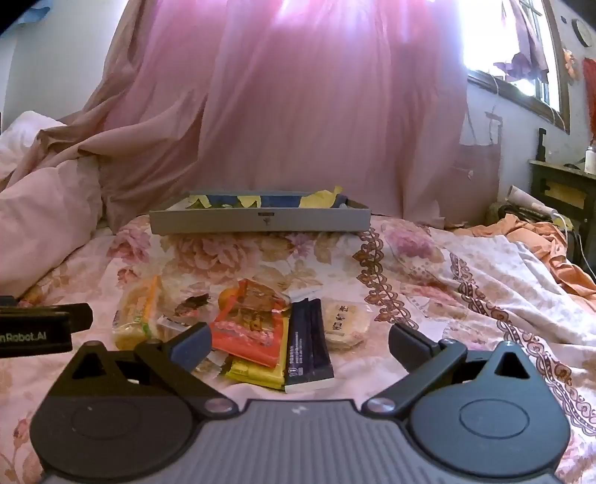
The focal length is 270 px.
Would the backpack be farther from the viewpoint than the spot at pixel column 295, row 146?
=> backpack not visible
Any bedspread in view?
=> yes
Which is further into the scene, the spot at pixel column 280, row 252 or the spot at pixel column 467, row 344?
=> the spot at pixel column 280, row 252
Say the depth of the pink curtain at column 317, row 123.
=> 62.5 centimetres
